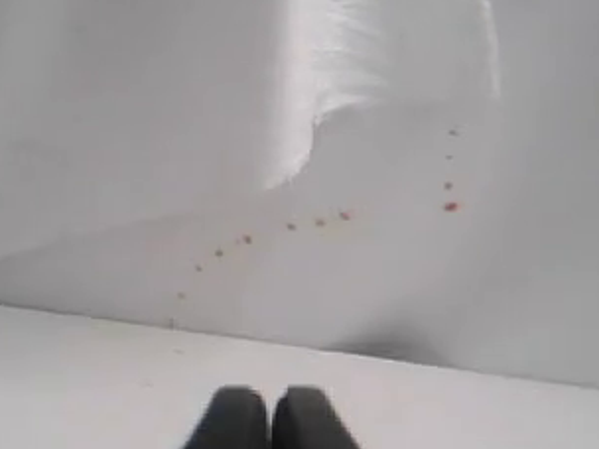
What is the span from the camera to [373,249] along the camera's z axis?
75.1 centimetres

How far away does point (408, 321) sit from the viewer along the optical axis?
0.776m

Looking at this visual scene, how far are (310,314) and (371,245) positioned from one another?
0.086 m

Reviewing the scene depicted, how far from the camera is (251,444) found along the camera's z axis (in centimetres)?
10.8

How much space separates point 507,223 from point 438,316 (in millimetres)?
98

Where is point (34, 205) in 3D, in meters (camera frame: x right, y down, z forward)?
(-0.222, -0.016, 0.804)

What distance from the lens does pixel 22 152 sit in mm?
780

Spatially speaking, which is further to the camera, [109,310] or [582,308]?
[109,310]

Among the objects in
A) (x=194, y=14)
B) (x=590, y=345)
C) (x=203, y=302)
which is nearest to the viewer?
(x=194, y=14)

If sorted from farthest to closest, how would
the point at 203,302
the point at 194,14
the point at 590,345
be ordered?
the point at 203,302, the point at 590,345, the point at 194,14

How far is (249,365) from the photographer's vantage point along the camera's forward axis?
0.782 m

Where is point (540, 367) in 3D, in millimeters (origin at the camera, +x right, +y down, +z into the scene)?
(187, 111, 765)

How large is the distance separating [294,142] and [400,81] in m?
0.089

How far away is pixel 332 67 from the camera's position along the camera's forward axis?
2.172ft

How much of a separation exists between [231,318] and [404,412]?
0.173 meters

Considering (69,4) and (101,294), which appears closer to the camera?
(69,4)

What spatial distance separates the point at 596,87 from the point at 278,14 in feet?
0.701

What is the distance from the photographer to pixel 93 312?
2.784 ft

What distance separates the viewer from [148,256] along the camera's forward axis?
80.4cm

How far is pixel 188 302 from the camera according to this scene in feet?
2.679

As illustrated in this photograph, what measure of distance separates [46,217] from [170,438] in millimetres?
230

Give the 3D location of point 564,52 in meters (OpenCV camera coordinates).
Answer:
(0.172, -0.112, 0.645)

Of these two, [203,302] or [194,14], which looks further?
[203,302]
